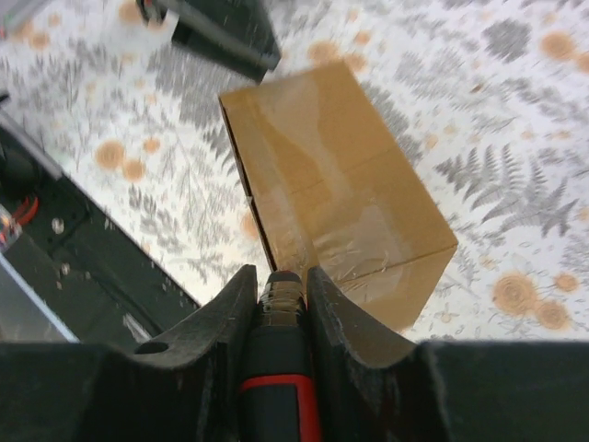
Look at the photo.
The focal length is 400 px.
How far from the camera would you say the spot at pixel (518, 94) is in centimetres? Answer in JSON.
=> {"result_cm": 48.6}
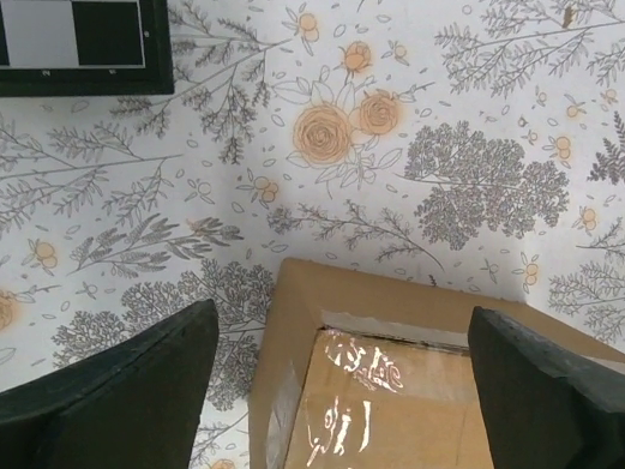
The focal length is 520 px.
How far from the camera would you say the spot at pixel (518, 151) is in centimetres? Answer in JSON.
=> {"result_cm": 36.8}
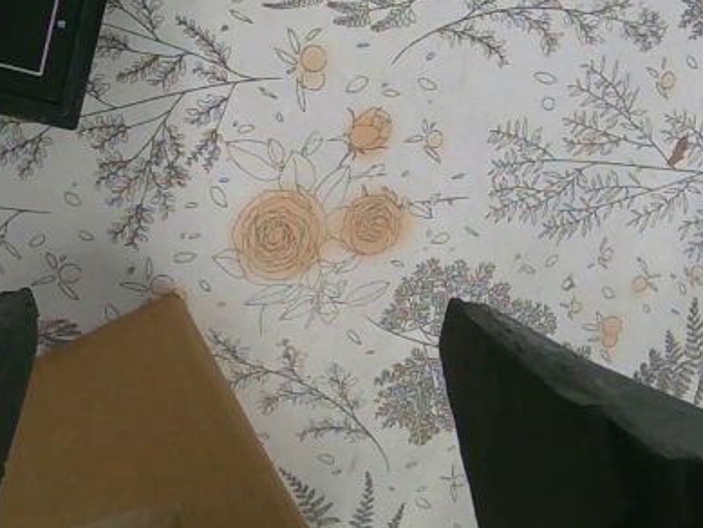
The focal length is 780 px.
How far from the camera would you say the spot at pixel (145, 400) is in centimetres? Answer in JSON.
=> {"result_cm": 23.6}
